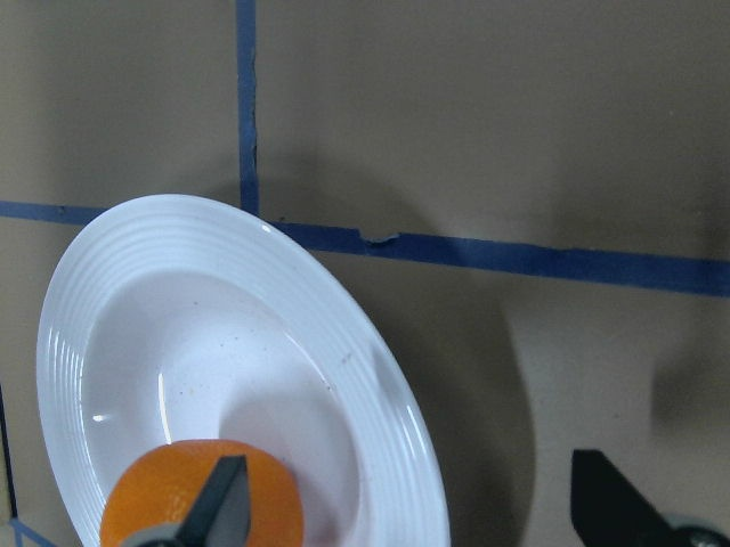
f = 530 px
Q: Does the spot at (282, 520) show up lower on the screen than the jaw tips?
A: Yes.
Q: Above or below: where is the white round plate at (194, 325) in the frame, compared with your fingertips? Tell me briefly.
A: In the frame, the white round plate at (194, 325) is above the fingertips.
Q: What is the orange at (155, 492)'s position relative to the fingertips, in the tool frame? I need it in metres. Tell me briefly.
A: Roughly 0.090 m left, 0.027 m down and 0.031 m forward.
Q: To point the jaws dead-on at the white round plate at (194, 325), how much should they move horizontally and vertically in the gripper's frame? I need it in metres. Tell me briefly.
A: Move 0.090 m left and 0.025 m up.
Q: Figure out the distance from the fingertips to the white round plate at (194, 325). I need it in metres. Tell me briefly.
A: My estimate: 0.124 m.
